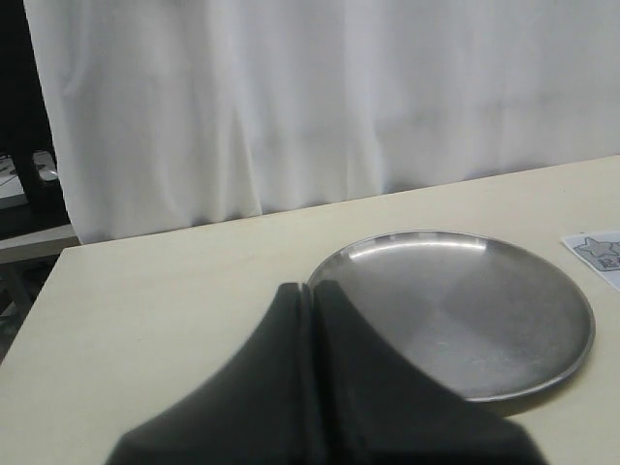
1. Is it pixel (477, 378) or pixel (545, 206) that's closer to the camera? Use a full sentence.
Out of pixel (477, 378) and pixel (545, 206), closest to the camera is pixel (477, 378).
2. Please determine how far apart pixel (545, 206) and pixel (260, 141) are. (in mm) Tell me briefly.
The distance of pixel (545, 206) from pixel (260, 141) is about 394mm.
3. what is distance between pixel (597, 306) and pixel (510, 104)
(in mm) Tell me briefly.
Taking depth into account, pixel (597, 306) and pixel (510, 104) are 358mm apart.
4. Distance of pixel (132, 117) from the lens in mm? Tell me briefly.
The photo places pixel (132, 117) at a depth of 608mm.
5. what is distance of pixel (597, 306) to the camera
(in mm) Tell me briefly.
In camera coordinates, pixel (597, 306) has a depth of 447mm.
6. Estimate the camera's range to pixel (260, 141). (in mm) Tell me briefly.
The z-distance from the camera to pixel (260, 141) is 658mm.
